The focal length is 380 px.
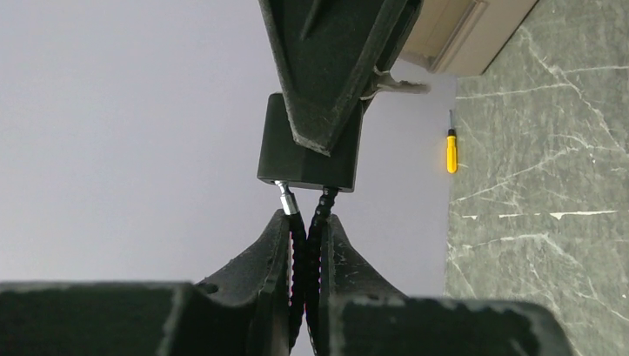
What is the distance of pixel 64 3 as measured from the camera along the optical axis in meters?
0.69

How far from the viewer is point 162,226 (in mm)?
687

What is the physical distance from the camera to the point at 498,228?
0.65 m

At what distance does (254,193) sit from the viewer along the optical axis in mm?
728

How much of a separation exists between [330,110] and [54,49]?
75.8 cm

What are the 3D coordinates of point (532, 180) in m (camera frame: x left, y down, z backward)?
(-0.353, 0.004, -0.590)

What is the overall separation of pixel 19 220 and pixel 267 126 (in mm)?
704

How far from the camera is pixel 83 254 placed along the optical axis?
2.149ft

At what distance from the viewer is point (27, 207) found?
64.5 centimetres

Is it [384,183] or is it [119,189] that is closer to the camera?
[119,189]

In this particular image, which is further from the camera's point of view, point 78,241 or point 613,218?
point 78,241

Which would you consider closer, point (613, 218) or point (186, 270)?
point (613, 218)

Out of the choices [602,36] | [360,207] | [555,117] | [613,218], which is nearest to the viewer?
[613,218]

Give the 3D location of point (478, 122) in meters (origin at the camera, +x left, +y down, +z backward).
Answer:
(-0.336, -0.113, -0.752)

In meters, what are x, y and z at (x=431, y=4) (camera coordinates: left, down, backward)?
(-0.205, -0.302, -0.643)

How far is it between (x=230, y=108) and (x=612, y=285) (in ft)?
2.16

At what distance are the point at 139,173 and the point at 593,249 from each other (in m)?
0.72

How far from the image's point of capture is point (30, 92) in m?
0.66

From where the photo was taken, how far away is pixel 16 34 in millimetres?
668

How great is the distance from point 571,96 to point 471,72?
0.773 feet

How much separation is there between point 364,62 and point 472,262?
68.6 cm

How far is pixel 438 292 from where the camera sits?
791mm

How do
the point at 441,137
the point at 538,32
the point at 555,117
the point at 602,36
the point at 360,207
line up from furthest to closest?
the point at 441,137 → the point at 360,207 → the point at 538,32 → the point at 555,117 → the point at 602,36
